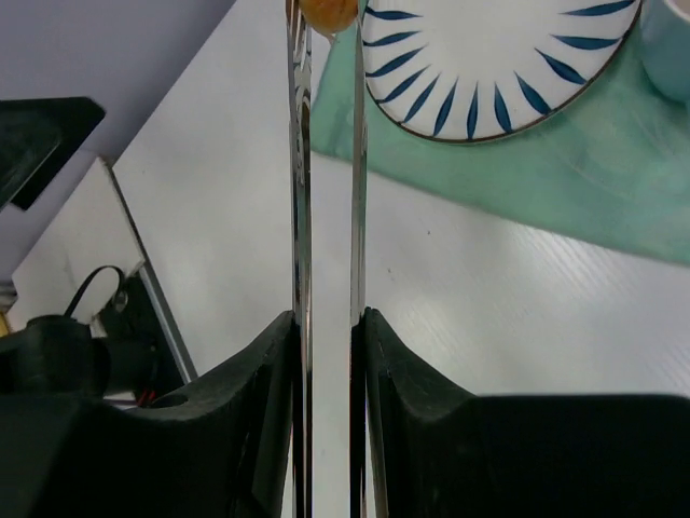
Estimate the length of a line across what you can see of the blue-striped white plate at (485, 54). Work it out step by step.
Actual size: about 17.3 cm
Edges: (366, 70), (601, 70)
Size in pixels = 601 - 366 = 235 px
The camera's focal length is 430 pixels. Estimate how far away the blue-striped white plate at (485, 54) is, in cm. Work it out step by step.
Distance from the camera = focal length * actual size / size in pixels = 430 * 17.3 / 235 = 31.7 cm
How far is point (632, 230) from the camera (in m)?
0.26
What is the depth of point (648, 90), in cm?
26.0
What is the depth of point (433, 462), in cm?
4.7
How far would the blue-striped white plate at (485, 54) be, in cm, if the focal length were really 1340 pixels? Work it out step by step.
Distance from the camera = focal length * actual size / size in pixels = 1340 * 17.3 / 235 = 98.6 cm
